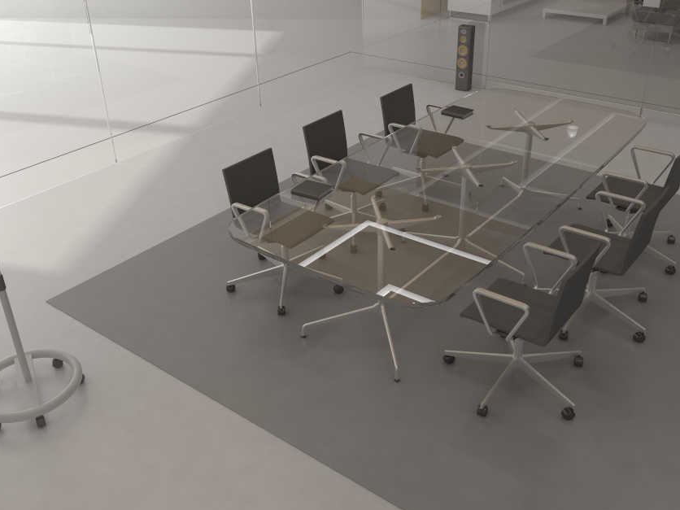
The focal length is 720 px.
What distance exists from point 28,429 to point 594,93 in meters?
6.09

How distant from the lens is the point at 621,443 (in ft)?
11.1

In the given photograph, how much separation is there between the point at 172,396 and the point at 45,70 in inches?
129

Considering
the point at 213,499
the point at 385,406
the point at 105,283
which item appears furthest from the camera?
the point at 105,283

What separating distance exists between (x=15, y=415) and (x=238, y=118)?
4.54 meters

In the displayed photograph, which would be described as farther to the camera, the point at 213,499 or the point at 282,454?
the point at 282,454

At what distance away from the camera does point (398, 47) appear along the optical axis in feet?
28.0

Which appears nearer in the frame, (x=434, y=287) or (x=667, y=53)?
(x=434, y=287)

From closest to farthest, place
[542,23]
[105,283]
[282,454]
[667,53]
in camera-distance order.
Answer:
1. [282,454]
2. [105,283]
3. [667,53]
4. [542,23]

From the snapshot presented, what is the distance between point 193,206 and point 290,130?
5.83ft

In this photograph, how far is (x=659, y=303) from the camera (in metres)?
4.34

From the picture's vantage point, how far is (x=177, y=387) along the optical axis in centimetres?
381

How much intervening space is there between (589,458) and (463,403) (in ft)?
2.10

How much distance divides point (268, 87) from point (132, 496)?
5.39 m

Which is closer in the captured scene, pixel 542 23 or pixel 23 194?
pixel 23 194

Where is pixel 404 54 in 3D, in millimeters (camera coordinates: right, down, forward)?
(770, -2393, 8520)

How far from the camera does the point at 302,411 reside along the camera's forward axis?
362cm

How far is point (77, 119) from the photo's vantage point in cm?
604

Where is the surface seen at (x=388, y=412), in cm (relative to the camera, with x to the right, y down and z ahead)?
(24, 78, 359)

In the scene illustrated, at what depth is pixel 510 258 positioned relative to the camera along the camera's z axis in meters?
4.84

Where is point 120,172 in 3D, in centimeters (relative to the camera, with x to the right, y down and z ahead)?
(-191, -72, 629)

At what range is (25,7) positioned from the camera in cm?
540

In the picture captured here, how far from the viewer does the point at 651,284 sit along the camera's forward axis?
4.52 meters
